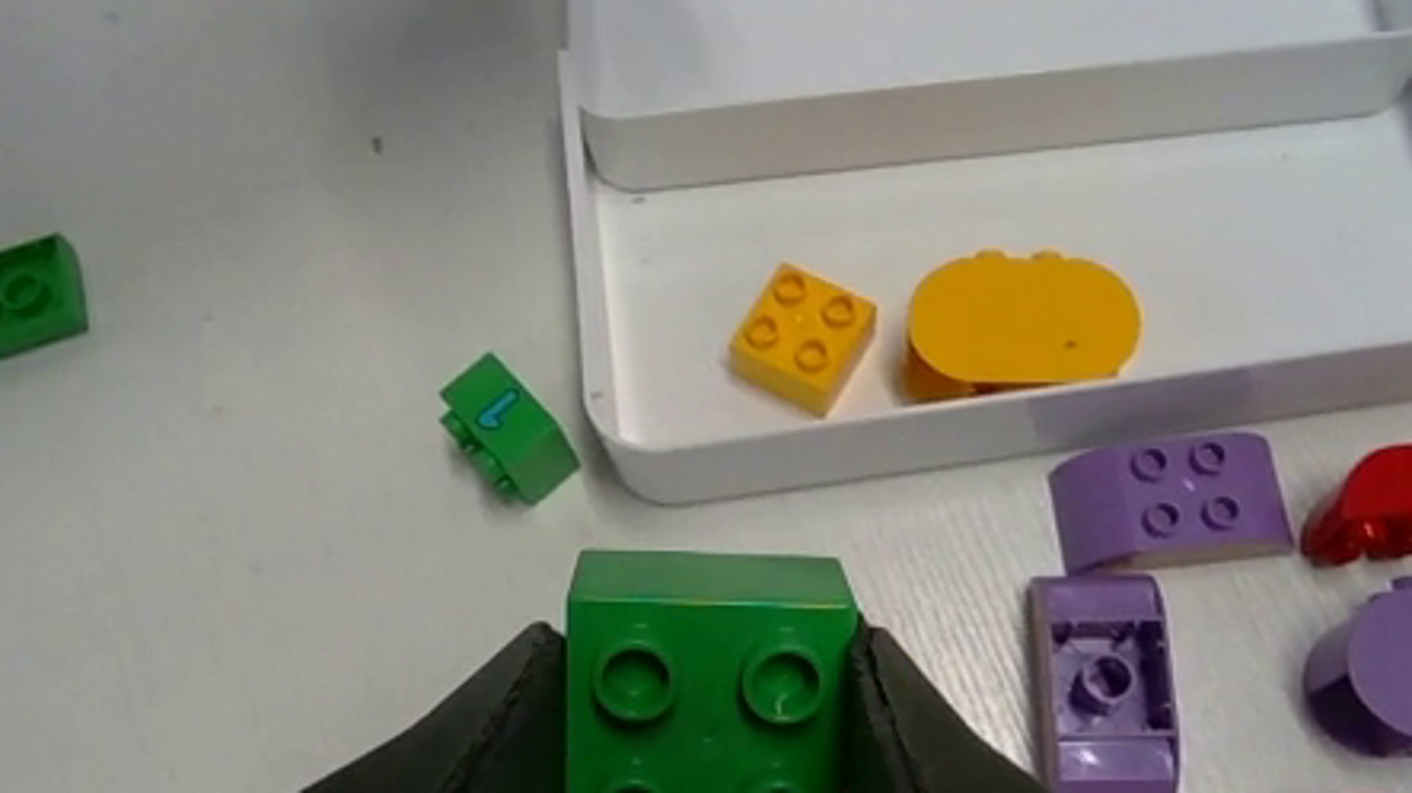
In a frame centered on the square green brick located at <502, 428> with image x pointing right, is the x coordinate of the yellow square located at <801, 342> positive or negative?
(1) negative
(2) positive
2

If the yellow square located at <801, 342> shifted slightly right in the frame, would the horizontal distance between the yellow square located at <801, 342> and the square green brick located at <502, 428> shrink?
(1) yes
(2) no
2

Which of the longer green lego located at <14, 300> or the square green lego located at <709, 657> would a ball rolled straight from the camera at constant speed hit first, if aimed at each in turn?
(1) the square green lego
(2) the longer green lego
1

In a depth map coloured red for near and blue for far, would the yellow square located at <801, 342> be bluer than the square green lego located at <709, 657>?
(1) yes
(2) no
1

